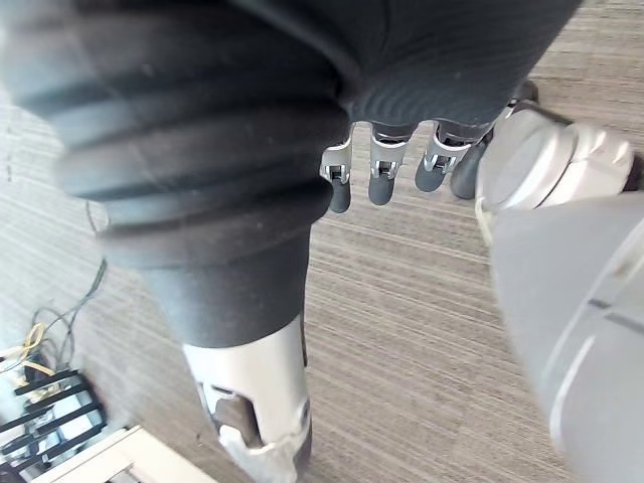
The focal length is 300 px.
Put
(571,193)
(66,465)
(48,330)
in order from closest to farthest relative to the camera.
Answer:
(571,193), (66,465), (48,330)

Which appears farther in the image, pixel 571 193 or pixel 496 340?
pixel 496 340

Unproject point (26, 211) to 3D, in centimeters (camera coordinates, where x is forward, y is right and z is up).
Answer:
(119.7, -113.9, 16.8)

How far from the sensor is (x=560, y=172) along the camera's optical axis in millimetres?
231

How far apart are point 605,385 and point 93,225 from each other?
126.8 centimetres

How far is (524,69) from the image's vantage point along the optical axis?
8.0cm

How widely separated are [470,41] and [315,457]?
3.112 feet

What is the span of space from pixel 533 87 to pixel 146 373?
1281 millimetres

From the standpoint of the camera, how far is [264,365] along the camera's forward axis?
6.1 cm

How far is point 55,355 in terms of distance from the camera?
1.30 meters

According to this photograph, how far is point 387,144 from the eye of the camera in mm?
162

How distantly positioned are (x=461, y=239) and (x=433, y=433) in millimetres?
429

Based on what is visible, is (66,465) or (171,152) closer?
(171,152)

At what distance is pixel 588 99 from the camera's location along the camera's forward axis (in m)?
0.48

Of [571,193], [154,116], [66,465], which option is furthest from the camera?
[66,465]

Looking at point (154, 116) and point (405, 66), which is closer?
point (154, 116)

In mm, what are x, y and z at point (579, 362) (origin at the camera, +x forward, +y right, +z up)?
(145, 127, -52)

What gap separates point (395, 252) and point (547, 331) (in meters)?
0.47

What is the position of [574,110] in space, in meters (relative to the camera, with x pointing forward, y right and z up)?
(0.491, 0.421, 0.234)

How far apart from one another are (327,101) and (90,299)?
1.35 meters

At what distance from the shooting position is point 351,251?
675mm

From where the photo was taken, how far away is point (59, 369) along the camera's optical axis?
51.07 inches

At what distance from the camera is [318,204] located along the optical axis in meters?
0.06
